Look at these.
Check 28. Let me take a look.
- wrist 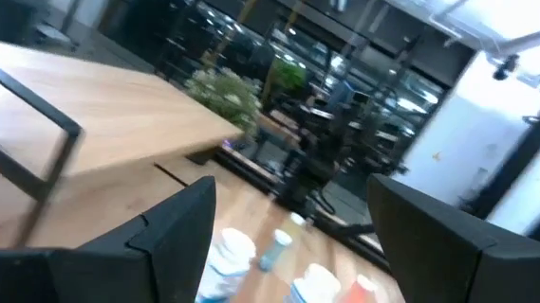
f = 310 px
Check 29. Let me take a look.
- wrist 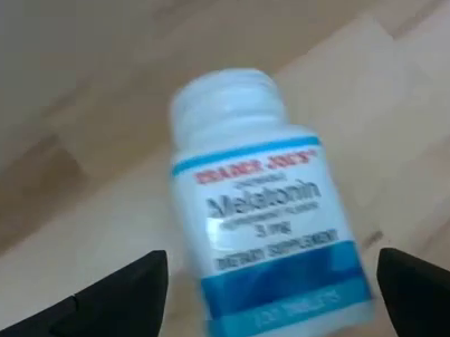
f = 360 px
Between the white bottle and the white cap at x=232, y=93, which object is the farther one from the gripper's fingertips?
The white cap.
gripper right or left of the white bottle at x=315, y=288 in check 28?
Left.
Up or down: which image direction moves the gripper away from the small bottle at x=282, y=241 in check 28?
Up.
